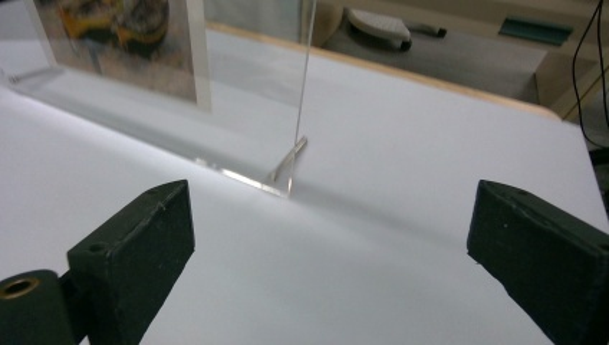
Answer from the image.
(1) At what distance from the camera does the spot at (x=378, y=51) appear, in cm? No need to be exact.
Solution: 171
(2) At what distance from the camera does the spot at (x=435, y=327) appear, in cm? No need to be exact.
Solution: 19
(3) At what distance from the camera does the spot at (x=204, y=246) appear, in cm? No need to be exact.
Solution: 22
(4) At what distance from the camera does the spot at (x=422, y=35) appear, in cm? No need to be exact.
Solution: 186
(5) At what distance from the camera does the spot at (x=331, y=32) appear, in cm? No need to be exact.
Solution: 178
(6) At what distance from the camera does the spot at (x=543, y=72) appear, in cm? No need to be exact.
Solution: 149
